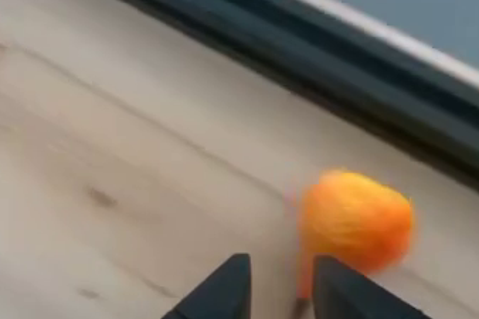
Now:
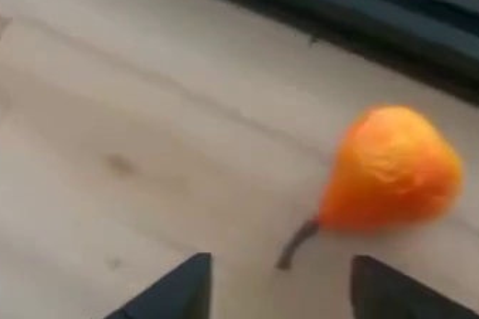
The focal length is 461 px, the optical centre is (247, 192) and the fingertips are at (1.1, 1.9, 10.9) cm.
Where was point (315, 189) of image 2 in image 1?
[281, 235]
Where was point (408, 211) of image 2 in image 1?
[367, 263]
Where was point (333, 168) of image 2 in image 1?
[299, 218]
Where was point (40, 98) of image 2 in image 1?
[29, 126]
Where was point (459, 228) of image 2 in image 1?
[411, 280]
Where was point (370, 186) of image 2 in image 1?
[334, 239]
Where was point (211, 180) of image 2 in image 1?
[186, 218]
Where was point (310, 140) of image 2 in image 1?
[281, 189]
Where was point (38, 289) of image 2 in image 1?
[13, 316]
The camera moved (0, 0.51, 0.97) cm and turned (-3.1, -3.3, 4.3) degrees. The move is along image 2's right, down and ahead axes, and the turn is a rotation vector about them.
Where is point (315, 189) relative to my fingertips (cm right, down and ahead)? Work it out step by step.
Match in image 1: (281, 235)
Lens distortion: small
With the camera's turn undone = (281, 235) rotated by (3.1, 3.3, -4.3) degrees = (310, 206)
Disparity in y = 206 - 189 = 17 px
Pixels from centre = 206 - 192 = 14 px
Depth = (focal length * move down - pixels from centre * move ahead) / disparity = (461 * 0.51 - 14 * 0.97) / 17 = (235.11 - 13.58) / 17 = 221.53 / 17 = 13.0 cm
Right of the camera = (x - centre x) * depth / focal length = (315 - 247) * 13.0 / 461 = 1.9 cm
Down from the camera = (y - centre y) * depth / focal length = (189 - 192) * 13.0 / 461 = -0.1 cm
Offset = (right, down, depth) - fingertips = (1.9, -0.1, 13.0) - (1.1, 1.9, 10.9) = (0.8, -2.0, 2.1) cm
Between the fingers? no
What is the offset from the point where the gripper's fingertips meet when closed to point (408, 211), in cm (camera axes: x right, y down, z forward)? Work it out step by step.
Match in image 1: (367, 263)
Lens distortion: small
With the camera's turn undone = (367, 263) rotated by (3.1, 3.3, -4.3) degrees = (399, 228)
Disparity in y = 228 - 211 = 17 px
Pixels from centre = 228 - 192 = 36 px
Depth = (focal length * move down - pixels from centre * move ahead) / disparity = (461 * 0.51 - 36 * 0.97) / 17 = (235.11 - 34.92) / 17 = 200.19 / 17 = 11.8 cm
Right of the camera = (x - centre x) * depth / focal length = (408 - 247) * 11.8 / 461 = 4.1 cm
Down from the camera = (y - centre y) * depth / focal length = (211 - 192) * 11.8 / 461 = 0.5 cm
Offset = (right, down, depth) - fingertips = (4.1, 0.5, 11.8) - (1.1, 1.9, 10.9) = (3.0, -1.4, 0.9) cm
Between the fingers? maybe
